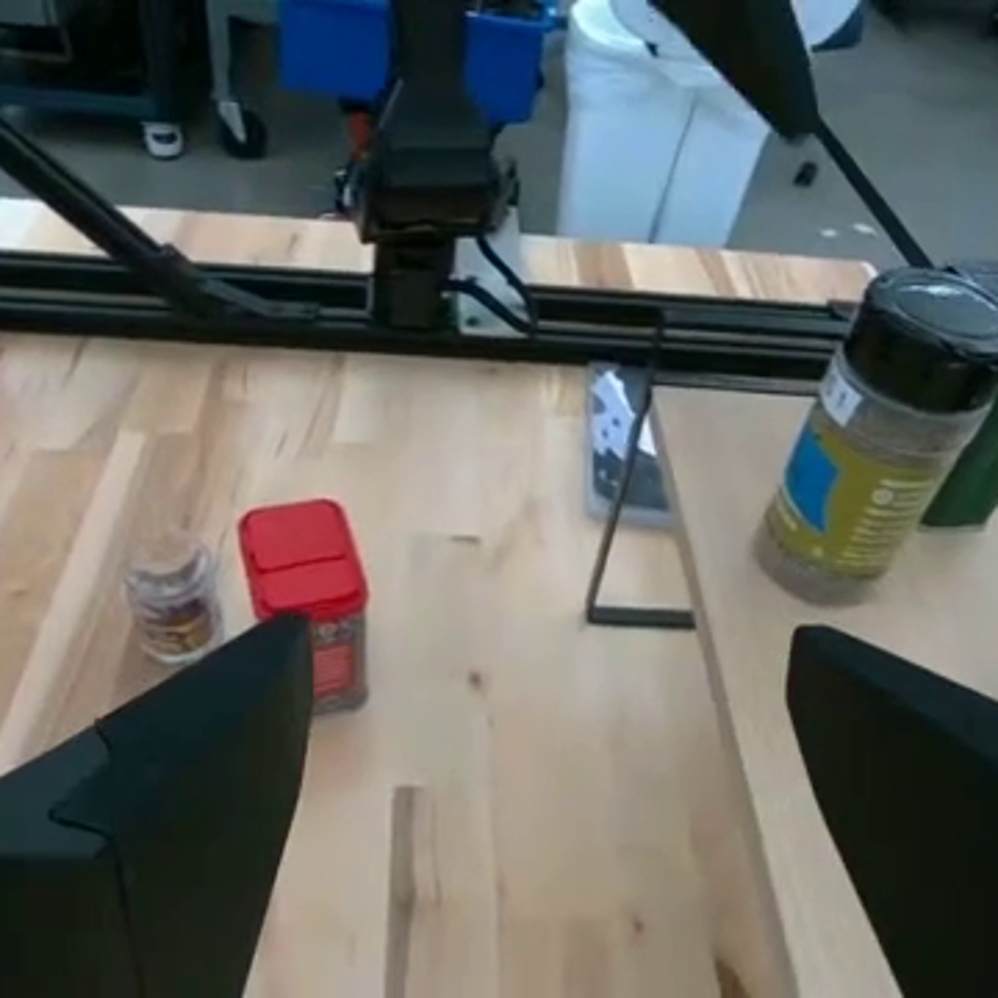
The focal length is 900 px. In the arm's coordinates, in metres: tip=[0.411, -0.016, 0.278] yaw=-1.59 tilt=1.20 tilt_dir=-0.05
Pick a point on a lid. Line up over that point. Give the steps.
Lid: at (932, 347)
Where the gripper would land: below the image
Error right in the image ~ 0.113 m
Error up in the image ~ 0.136 m
Image right, in the arm's axes = (cos(yaw), sin(yaw)) = (cos(-1.59), sin(-1.59)) = (-0.019, -1.000)
Image up, in the arm's axes = (-sin(yaw), cos(yaw)) = (1.000, -0.019)
Move = error right * image right + error up * image up = 0.113 * (-0.019, -1.000) + 0.136 * (1.000, -0.019) = (0.134, -0.116) m
Goal = tip + move = (0.411, -0.016) + (0.134, -0.116) = (0.545, -0.132) m
Length of the move = sqrt(0.134**2 + (-0.116)**2) = 0.177 m
Lined up to begin with (within 0.02 m)? 0.177 >= 0.02, so no
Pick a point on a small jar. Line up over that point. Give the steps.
Small jar: at (170, 578)
Where the gripper would land: below the image
Error right in the image ~ -0.132 m
Error up in the image ~ 0.210 m
Image right, in the arm's axes = (cos(yaw), sin(yaw)) = (cos(-1.59), sin(-1.59)) = (-0.019, -1.000)
Image up, in the arm's axes = (-sin(yaw), cos(yaw)) = (1.000, -0.019)
Move = error right * image right + error up * image up = -0.132 * (-0.019, -1.000) + 0.210 * (1.000, -0.019) = (0.213, 0.128) m
Goal = tip + move = (0.411, -0.016) + (0.213, 0.128) = (0.624, 0.112) m
Length of the move = sqrt(0.213**2 + 0.128**2) = 0.249 m
Lined up to begin with (within 0.02 m)? 0.249 >= 0.02, so no
